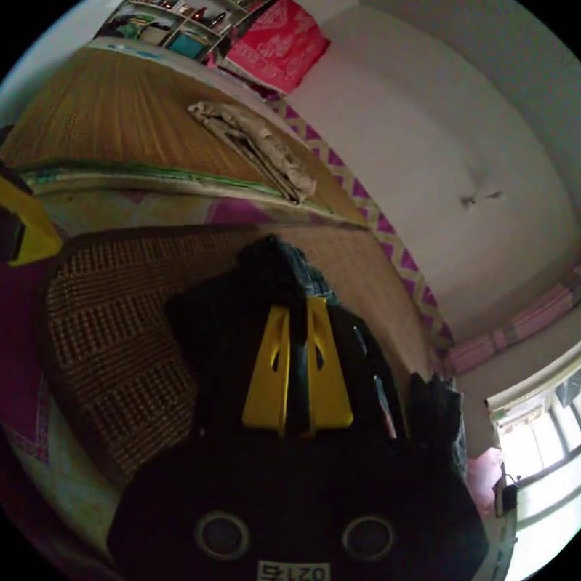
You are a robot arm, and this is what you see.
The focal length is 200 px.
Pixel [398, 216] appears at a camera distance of 185.5 centimetres.
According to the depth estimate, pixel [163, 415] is 15.5 centimetres from the camera.
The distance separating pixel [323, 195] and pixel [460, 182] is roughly 165.4 centimetres.
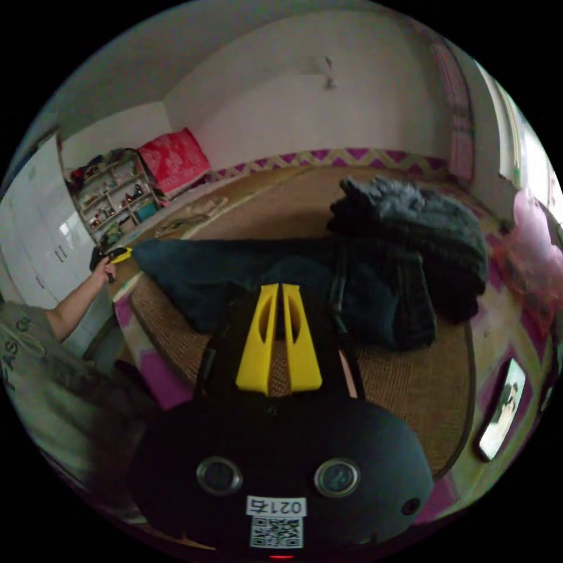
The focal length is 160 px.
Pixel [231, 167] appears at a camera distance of 230.3 centimetres.
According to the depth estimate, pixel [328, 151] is 153.0 centimetres from the camera.
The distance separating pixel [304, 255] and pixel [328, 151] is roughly 192.7 centimetres.
